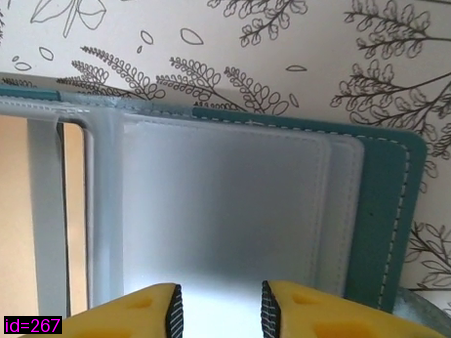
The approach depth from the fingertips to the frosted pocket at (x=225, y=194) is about 2.0 cm.
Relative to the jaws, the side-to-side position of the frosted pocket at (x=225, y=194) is 0.1 cm to the right.
